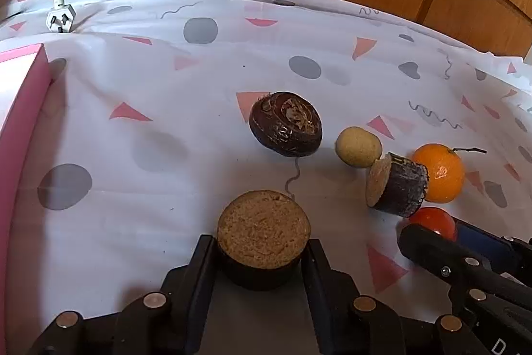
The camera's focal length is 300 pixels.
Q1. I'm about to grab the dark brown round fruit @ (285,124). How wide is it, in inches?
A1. About 1.7in

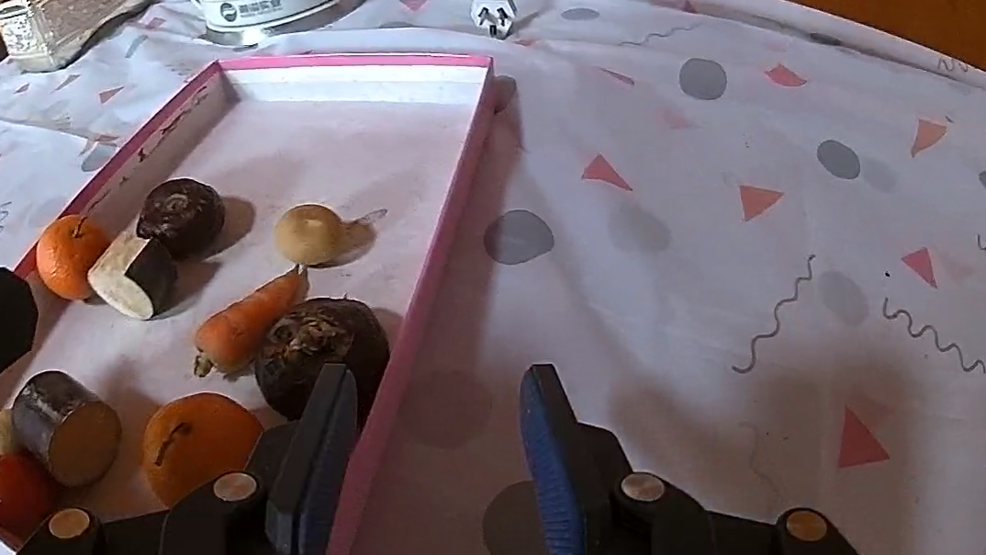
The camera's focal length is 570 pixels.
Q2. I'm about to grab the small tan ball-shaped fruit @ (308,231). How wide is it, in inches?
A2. About 1.2in

